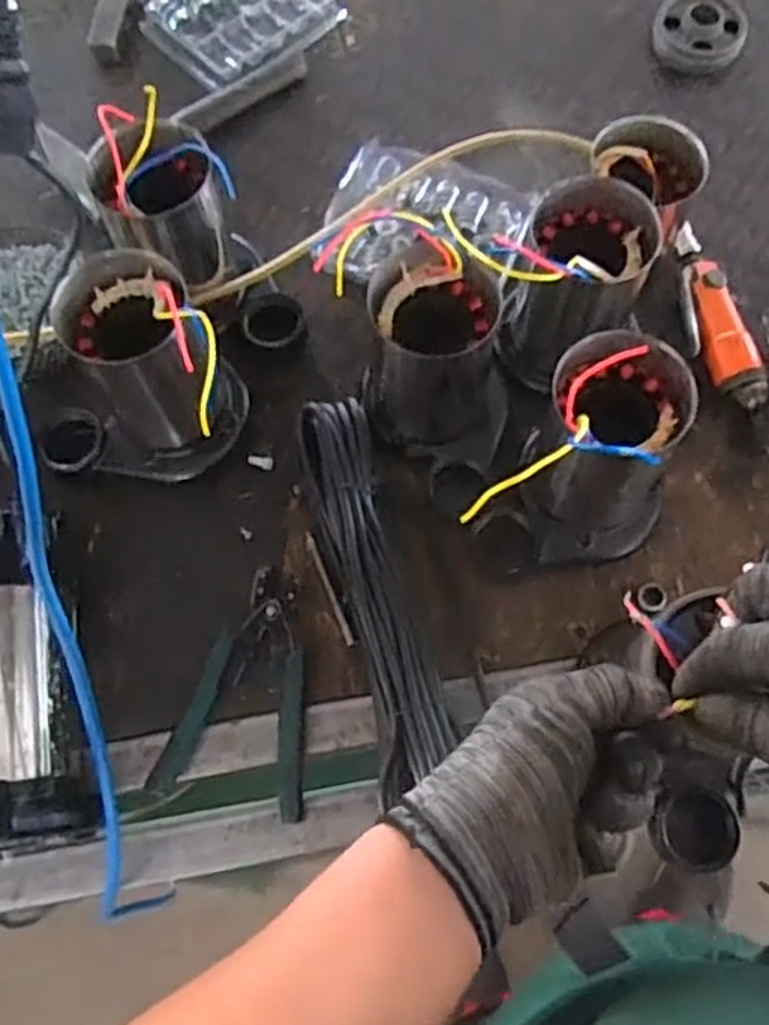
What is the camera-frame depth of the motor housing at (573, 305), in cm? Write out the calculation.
Opposite edges: (624, 181), (524, 385)
Real span parallel to the image plane: about 18.1 cm
Span in pixels = sqrt((624 - 524)^2 + (385 - 181)^2) = 227 px
Focal length: about 860 px
Distance from the camera = focal length * real span / span in pixels = 860 * 18.1 / 227 = 68.6 cm
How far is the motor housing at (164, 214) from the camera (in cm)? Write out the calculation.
Opposite edges: (186, 124), (187, 286)
Real span parallel to the image plane: about 12.5 cm
Span in pixels = sqrt((187 - 186)^2 + (286 - 124)^2) = 162 px
Distance from the camera = focal length * real span / span in pixels = 860 * 12.5 / 162 = 66.4 cm
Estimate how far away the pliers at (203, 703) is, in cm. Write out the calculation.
Opposite edges: (290, 592), (281, 816)
Real span parallel to the image plane: about 17.0 cm
Span in pixels = sqrt((290 - 281)^2 + (816 - 592)^2) = 224 px
Distance from the camera = focal length * real span / span in pixels = 860 * 17.0 / 224 = 65.3 cm
